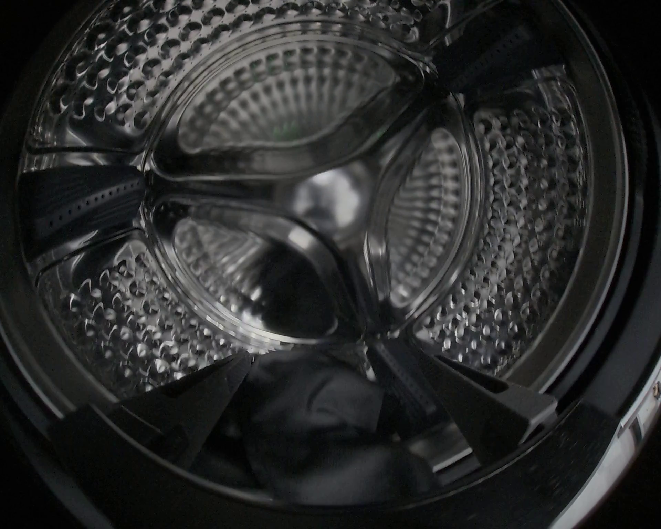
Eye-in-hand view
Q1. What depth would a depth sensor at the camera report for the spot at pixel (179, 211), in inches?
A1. 7.5

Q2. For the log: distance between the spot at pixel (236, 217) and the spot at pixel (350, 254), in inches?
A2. 5.7

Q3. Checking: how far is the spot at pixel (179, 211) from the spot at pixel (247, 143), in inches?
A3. 5.2

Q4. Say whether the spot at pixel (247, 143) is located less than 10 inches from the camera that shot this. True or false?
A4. true

